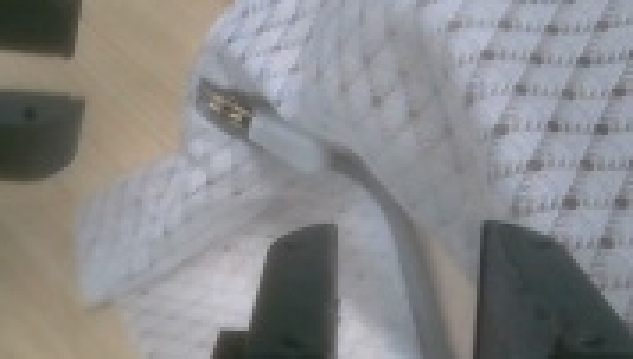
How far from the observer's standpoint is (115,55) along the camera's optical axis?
246 millimetres

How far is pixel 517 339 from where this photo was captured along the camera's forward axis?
0.270ft

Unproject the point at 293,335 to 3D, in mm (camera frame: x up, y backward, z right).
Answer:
(-16, -77, -2)

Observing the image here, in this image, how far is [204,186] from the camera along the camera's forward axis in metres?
0.213

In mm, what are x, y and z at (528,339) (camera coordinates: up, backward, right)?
(-17, -79, 22)

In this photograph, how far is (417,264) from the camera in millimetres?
189

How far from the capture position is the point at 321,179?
7.82 inches

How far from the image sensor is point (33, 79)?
0.823ft

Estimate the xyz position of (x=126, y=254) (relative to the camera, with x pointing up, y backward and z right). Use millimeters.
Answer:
(-21, -215, -53)

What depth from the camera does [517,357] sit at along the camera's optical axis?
0.082 m

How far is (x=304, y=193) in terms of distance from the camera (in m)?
0.201

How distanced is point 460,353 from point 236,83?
81 millimetres

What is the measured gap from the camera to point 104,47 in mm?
249
